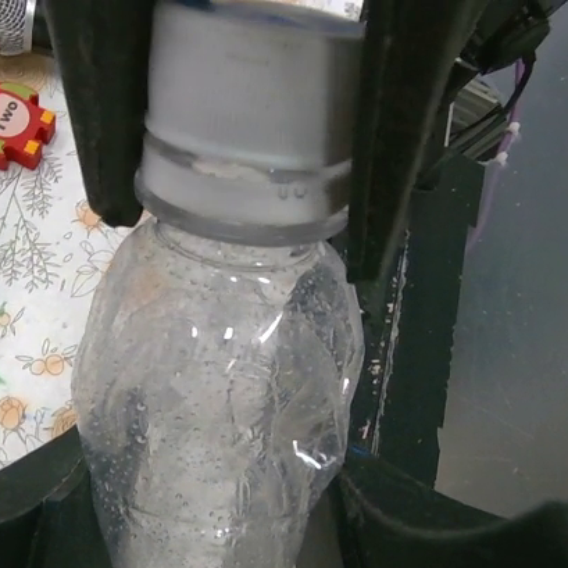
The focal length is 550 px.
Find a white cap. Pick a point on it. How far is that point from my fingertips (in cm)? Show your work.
Where the fingertips would meet: pixel (210, 404), depth ≈ 14.9 cm
White cap: pixel (252, 79), depth ≈ 6.0 cm
Forward = object depth - fingertip depth = 6.0 - 14.9 = -8.9 cm
Right of the fingertips ≈ 0.5 cm
Down from the fingertips ≈ -4.7 cm
Total distance = √(forward² + right² + down²) = √((-8.9)² + 0.5² + (-4.7)²) = 10.1 cm
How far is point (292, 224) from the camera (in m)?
0.071
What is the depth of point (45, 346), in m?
0.340
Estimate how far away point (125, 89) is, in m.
0.067
